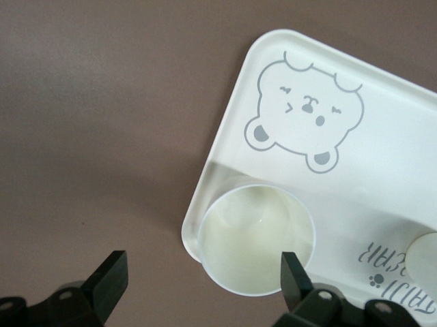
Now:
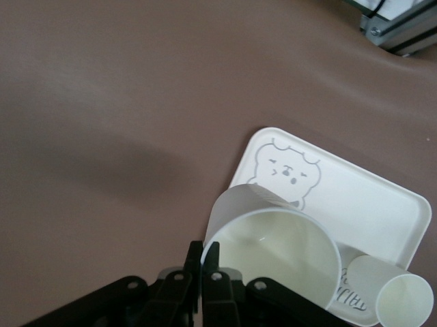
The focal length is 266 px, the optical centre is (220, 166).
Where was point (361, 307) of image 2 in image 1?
[427, 309]
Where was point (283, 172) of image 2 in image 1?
[302, 108]
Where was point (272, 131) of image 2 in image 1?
[282, 37]
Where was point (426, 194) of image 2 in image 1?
out of view
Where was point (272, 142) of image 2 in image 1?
[284, 59]
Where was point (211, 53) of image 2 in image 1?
out of view
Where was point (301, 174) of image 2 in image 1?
[332, 109]
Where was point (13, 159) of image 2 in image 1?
out of view
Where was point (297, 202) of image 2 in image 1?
[327, 154]
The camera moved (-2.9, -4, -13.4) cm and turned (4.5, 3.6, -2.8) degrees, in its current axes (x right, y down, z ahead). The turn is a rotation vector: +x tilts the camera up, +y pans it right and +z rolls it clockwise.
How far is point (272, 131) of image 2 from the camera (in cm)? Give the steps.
In image 1: (282, 37)
Lens distortion: small
Corrected for the turn = (282, 37) rotated by (-4.5, -3.6, 2.8) degrees = (268, 66)
Shift in y = 66 − 131 = -65 px
Pixels from centre = 66 − 166 = -100 px
Depth = (focal length × move down − pixels from centre × move ahead) ÷ shift = (266 × (-4) − (-100) × (-13.4)) ÷ (-65) = (-1064 − 1340) ÷ (-65) = -2404 ÷ (-65) = 37.0 cm
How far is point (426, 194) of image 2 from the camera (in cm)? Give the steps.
In image 1: out of view, so can't triangulate
Estimated depth ≈ 41.0 cm
